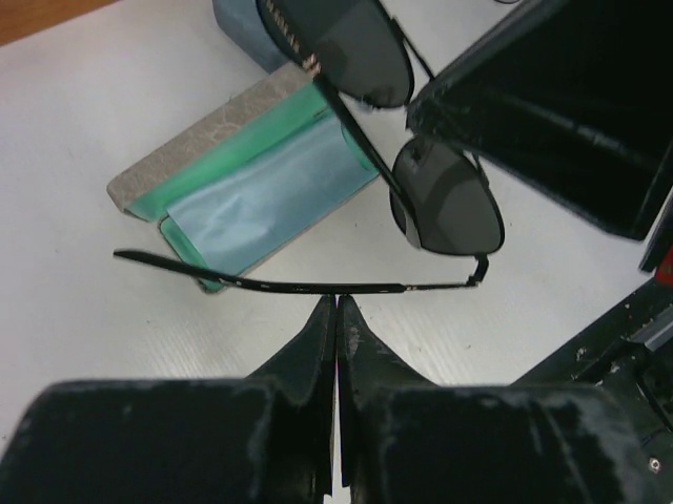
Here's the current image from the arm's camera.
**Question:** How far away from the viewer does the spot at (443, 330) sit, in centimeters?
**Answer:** 31.9 centimeters.

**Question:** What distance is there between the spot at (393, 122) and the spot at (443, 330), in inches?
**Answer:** 6.7 inches.

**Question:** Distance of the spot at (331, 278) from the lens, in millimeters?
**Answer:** 311 millimeters.

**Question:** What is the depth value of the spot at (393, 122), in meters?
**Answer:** 0.329 meters.

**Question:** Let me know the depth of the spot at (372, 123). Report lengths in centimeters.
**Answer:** 32.6 centimeters.

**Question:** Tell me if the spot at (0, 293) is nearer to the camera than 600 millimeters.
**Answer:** Yes.

